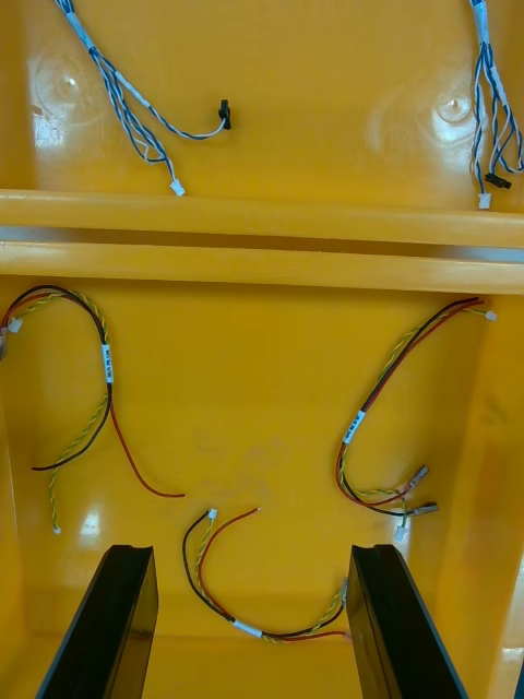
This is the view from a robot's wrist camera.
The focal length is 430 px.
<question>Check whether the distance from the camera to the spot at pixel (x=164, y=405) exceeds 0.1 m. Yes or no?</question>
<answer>yes</answer>
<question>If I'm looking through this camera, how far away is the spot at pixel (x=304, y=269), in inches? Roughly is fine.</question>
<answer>8</answer>
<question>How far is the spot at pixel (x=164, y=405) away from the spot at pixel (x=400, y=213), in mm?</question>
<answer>176</answer>
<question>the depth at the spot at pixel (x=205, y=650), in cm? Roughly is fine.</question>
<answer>31</answer>
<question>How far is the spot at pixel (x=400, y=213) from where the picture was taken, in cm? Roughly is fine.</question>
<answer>19</answer>
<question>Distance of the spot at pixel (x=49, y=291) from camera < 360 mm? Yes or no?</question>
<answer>yes</answer>
